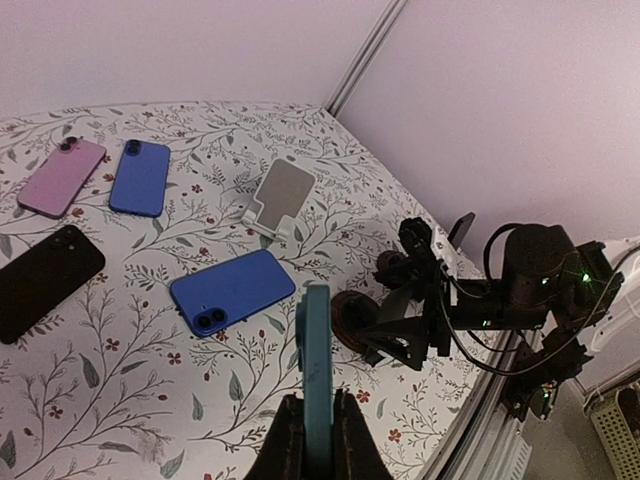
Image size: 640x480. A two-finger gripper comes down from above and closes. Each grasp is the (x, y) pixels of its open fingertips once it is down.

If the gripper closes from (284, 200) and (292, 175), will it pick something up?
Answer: Yes

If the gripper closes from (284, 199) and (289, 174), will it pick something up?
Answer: Yes

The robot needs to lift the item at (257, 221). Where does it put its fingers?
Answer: [[258, 178], [311, 196]]

